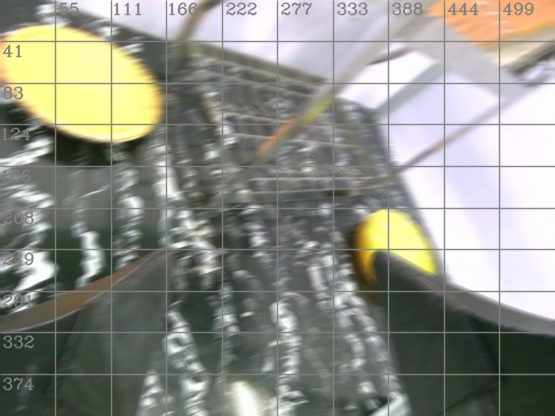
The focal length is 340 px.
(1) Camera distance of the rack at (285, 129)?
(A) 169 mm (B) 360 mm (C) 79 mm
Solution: B
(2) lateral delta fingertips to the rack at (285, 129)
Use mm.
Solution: 8 mm to the right
